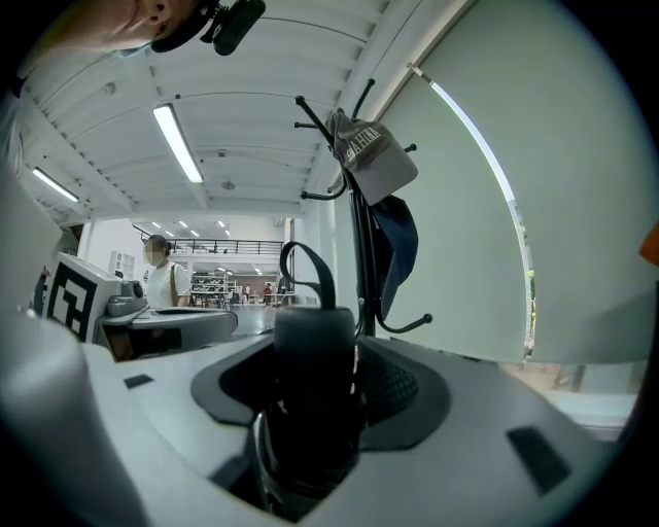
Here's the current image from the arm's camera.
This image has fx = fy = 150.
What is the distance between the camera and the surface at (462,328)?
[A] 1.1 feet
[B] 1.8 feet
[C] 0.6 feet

[B]

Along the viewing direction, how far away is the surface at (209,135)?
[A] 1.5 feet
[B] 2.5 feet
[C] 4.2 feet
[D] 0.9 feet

[C]

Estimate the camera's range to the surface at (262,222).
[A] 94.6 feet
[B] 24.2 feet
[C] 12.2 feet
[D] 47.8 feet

[C]

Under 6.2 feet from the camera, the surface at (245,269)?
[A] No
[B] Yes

[A]

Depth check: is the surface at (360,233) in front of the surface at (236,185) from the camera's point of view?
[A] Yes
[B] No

[A]

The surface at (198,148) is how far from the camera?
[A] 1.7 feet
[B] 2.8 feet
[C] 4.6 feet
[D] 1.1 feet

[C]

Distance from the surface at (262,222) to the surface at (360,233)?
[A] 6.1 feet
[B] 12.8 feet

[B]

